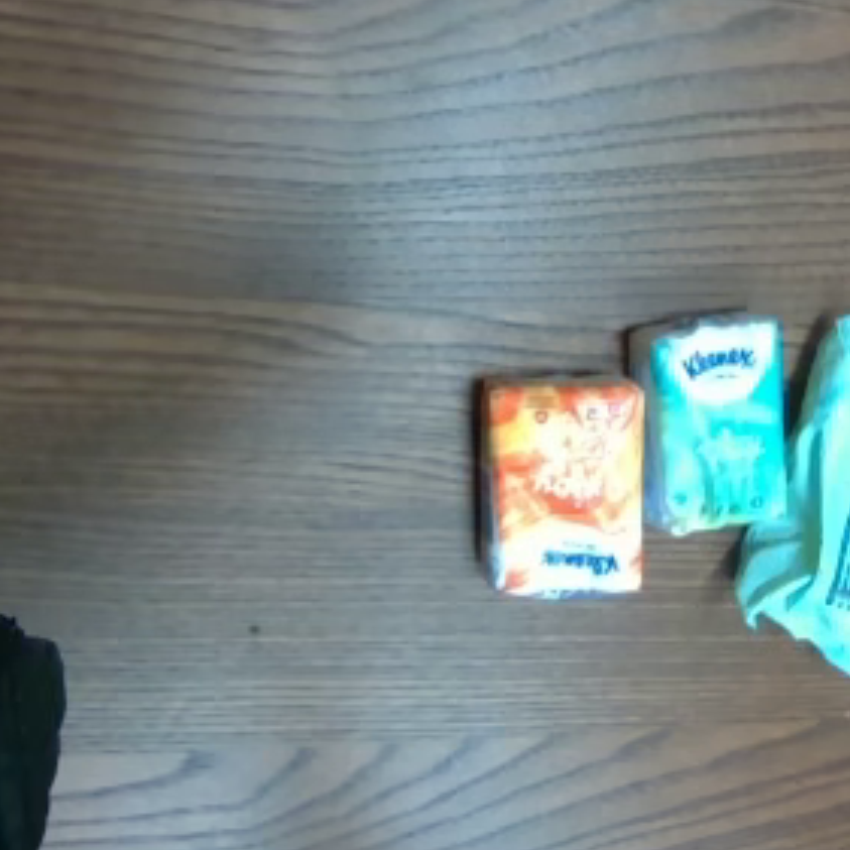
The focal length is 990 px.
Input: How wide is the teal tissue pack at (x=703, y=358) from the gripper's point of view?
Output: 4.8 cm
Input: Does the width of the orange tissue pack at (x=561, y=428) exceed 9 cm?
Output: No
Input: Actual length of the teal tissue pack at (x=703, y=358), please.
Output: 7.4 cm
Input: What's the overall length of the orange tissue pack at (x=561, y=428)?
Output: 7.6 cm
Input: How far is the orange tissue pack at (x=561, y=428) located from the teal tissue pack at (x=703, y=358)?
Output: 5.6 cm
